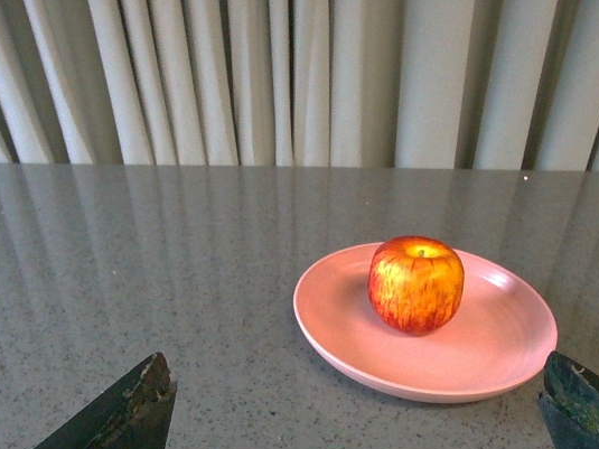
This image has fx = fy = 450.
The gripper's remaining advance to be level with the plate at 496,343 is 18.1 centimeters.
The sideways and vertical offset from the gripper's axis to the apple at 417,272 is 6.7 centimeters to the right and 9.0 centimeters down.
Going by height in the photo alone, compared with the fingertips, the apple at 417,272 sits higher.
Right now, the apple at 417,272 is 21.9 centimeters from the gripper tips.
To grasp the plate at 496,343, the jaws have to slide right.
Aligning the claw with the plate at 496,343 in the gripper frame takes 13.2 centimeters to the right and 14.7 centimeters down.
